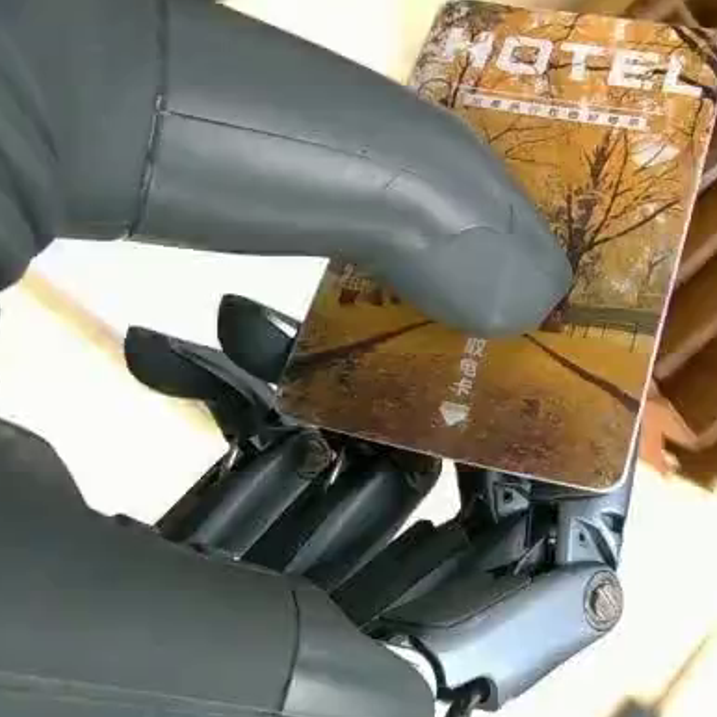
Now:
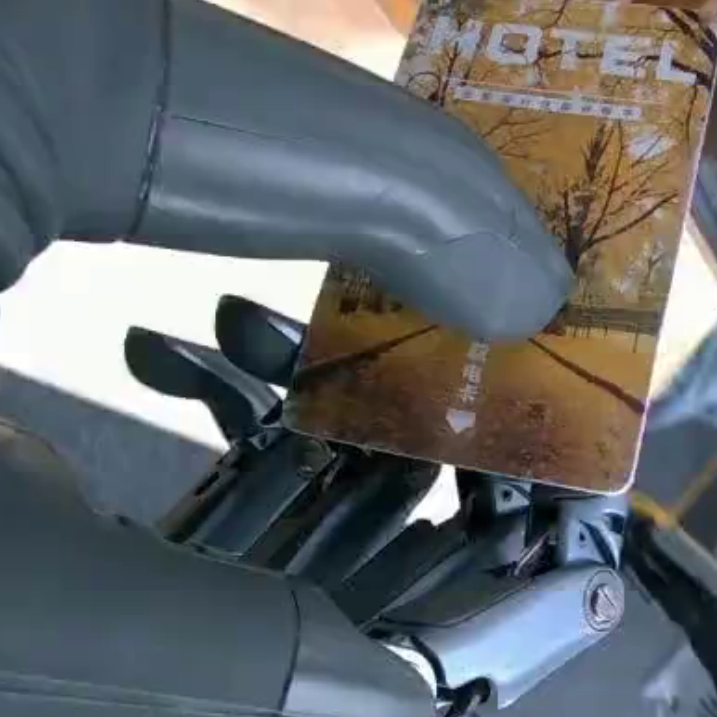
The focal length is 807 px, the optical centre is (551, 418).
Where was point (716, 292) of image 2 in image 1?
out of view
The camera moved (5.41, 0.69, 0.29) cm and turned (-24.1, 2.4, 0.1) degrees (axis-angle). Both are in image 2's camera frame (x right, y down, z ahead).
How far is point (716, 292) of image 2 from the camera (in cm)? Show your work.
Same point in image 1: out of view, so can't triangulate
Depth by eye ~ 65.6 cm
